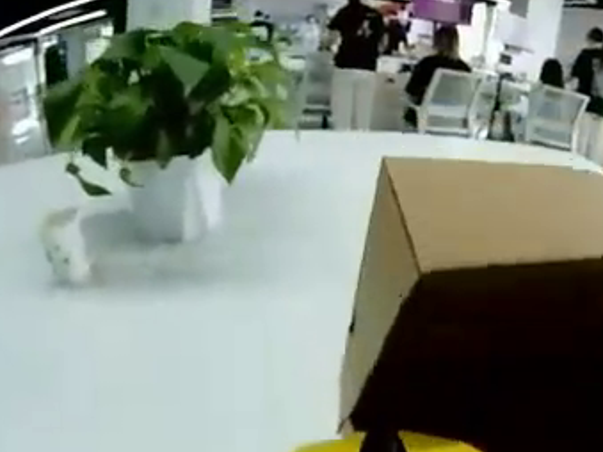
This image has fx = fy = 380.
What's the camera's distance to point (331, 349)?
a. 0.348 m
b. 0.219 m

a. 0.348 m

Does point (369, 141) lie farther from the camera than point (546, 15)?
a. Yes
b. No

b. No

Report the depth value at point (114, 118).
a. 0.378 m
b. 0.236 m
c. 0.606 m

a. 0.378 m

Of point (200, 433) and point (555, 79), which has the smaller depth?
a. point (200, 433)
b. point (555, 79)

a. point (200, 433)

Find the depth of point (72, 321).
a. 0.390 m
b. 0.218 m
c. 0.122 m

a. 0.390 m

Distance, point (555, 79) to point (331, 349)?
a. 3.314 m
b. 2.077 m

a. 3.314 m

Straight-line distance, point (114, 118) to point (200, 433)?
a. 0.188 m
b. 0.331 m

b. 0.331 m

